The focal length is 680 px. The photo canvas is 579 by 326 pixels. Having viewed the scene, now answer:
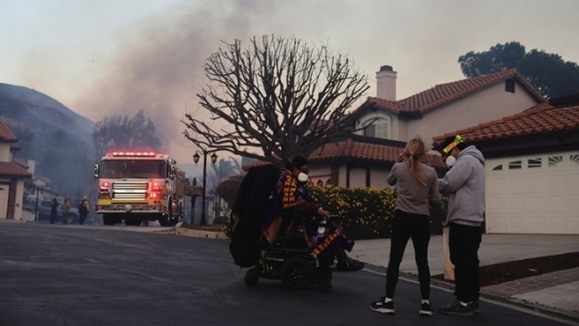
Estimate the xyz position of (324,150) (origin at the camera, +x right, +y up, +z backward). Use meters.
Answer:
(1.74, 0.64, -33.56)

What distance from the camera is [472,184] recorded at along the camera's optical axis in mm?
7699

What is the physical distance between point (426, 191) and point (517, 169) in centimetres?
1346

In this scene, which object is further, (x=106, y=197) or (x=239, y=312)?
(x=106, y=197)

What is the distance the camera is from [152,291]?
25.8ft

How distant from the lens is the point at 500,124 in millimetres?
22141

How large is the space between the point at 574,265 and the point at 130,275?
7.44 meters

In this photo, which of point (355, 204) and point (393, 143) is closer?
point (355, 204)

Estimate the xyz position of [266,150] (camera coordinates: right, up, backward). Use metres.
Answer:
(-0.96, 0.52, -28.95)

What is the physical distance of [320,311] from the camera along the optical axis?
717 cm

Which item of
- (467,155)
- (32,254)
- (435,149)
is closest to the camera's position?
(467,155)

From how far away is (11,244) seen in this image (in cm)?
1337

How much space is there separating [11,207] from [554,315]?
154ft

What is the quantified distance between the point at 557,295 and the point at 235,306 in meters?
4.58

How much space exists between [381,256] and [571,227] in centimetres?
664

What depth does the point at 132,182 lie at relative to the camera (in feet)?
85.4

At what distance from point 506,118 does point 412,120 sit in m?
15.2

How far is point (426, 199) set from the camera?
752 centimetres

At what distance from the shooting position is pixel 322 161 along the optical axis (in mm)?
32938

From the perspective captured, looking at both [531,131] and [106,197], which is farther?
[106,197]

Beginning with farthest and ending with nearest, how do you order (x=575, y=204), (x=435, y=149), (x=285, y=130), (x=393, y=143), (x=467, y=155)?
(x=393, y=143)
(x=285, y=130)
(x=435, y=149)
(x=575, y=204)
(x=467, y=155)

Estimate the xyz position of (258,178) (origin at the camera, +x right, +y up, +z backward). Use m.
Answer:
(-0.40, -0.20, -8.73)

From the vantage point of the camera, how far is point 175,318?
248 inches
